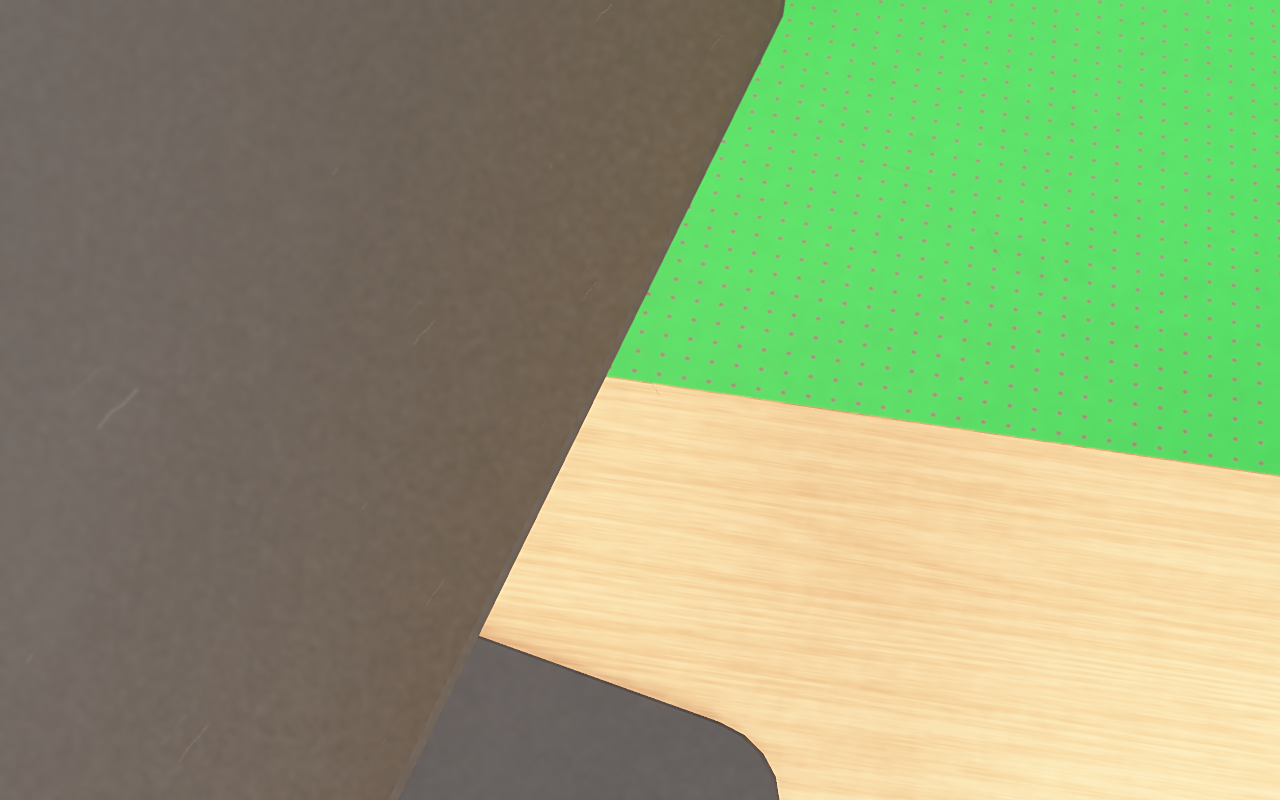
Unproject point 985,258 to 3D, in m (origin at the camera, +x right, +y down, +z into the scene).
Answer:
(0.263, -0.108, 1.722)

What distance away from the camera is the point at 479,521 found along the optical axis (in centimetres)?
52.8

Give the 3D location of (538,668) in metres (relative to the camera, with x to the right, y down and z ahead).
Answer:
(-0.029, 0.078, 0.658)

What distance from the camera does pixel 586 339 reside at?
0.577m

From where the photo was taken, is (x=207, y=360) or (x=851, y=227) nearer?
(x=207, y=360)

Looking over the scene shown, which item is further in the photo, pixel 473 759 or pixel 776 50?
pixel 776 50

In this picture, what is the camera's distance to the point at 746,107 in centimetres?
180.4

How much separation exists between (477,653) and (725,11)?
0.198 m

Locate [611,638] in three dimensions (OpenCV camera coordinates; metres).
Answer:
(-0.009, 0.071, 0.677)

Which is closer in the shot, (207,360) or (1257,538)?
(207,360)

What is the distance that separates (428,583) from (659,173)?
0.492ft

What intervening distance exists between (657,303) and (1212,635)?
1015mm

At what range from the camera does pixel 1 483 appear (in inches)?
10.87

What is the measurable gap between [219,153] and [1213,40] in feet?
5.498

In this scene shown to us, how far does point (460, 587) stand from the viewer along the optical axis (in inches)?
20.90

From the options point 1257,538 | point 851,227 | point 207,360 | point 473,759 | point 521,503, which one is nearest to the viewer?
point 207,360

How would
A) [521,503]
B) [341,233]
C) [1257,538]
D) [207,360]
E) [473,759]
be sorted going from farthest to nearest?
1. [1257,538]
2. [473,759]
3. [521,503]
4. [341,233]
5. [207,360]

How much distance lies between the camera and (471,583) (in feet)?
1.774

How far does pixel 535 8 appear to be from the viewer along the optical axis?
1.426 feet

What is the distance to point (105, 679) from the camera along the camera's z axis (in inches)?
13.01

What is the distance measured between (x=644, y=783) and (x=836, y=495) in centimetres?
12.3

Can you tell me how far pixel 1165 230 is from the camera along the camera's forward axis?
1748mm

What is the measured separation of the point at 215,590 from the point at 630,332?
1302mm
